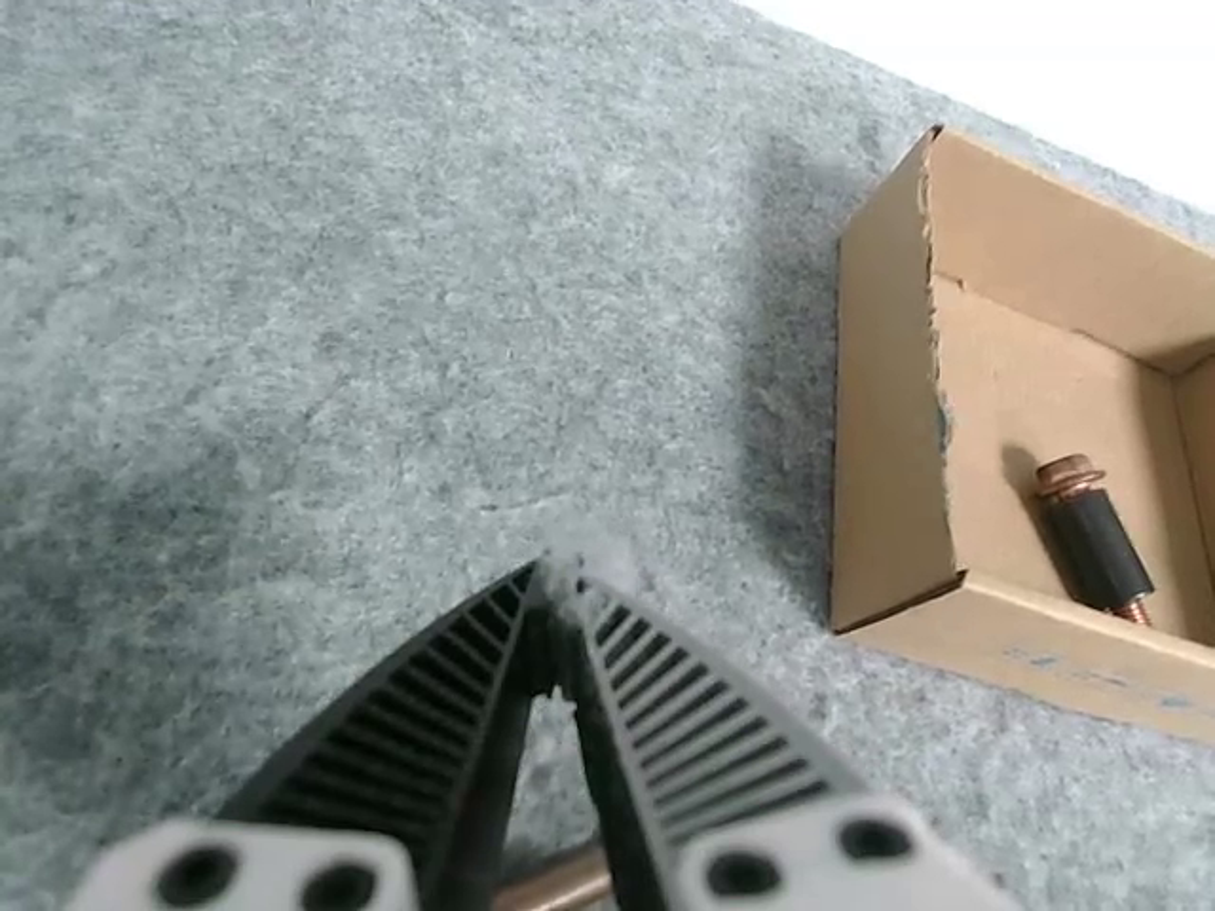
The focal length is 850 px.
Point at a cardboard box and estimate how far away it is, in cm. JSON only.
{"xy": [1028, 327], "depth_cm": 31.3}
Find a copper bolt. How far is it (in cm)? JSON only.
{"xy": [576, 877], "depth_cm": 17.2}
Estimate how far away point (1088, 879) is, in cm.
22.3
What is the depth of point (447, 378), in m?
0.22
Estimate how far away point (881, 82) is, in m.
0.35
